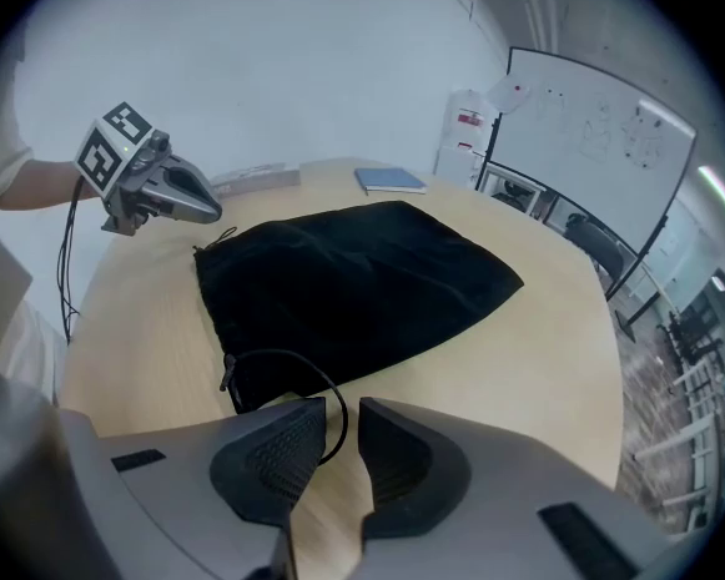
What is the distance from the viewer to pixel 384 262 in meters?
0.195

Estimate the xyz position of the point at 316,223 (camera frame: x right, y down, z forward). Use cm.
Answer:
(-6.2, -9.1, 24.8)

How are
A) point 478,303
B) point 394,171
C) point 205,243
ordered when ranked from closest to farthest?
point 478,303
point 205,243
point 394,171

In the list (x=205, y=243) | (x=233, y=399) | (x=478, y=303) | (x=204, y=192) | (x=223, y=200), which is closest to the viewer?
(x=233, y=399)

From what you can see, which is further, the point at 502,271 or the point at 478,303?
the point at 502,271

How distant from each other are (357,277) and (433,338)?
82 millimetres

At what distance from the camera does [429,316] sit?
5.93 inches

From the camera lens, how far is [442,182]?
1.814 feet

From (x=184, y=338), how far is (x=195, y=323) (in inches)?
0.68

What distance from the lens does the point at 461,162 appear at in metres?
1.268

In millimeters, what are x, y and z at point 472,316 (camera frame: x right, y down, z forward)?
(98, 22, 156)

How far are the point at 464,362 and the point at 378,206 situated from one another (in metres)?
0.268

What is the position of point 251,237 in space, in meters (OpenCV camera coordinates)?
(-0.134, -0.067, 0.205)

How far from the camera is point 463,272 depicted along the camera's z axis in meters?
0.198

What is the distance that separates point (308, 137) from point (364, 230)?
0.702m

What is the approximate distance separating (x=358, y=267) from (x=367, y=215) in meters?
0.137

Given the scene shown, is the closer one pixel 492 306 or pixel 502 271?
pixel 492 306

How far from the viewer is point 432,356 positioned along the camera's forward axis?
132 millimetres

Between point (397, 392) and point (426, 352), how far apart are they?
3.8cm

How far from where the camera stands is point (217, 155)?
450mm

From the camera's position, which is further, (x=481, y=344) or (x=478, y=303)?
(x=478, y=303)

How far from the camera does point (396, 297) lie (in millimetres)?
160

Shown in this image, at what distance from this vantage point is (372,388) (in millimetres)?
113
